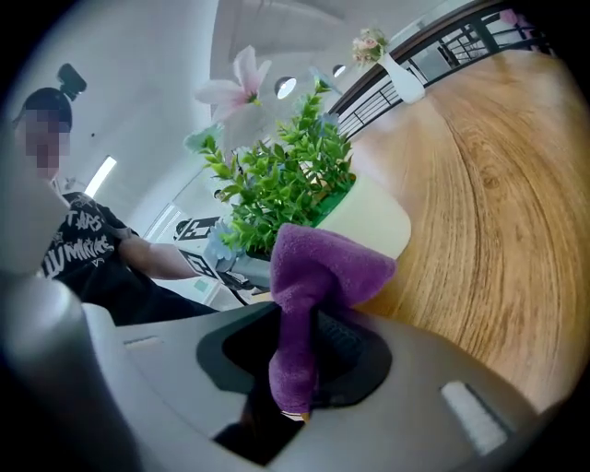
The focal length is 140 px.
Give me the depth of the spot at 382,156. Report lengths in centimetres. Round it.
About 26 cm from the camera.
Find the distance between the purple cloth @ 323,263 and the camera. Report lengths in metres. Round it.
0.09 m, roughly.
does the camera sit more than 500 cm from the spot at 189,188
no
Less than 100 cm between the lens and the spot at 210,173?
no
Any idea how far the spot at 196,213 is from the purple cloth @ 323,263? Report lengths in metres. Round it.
3.34 m
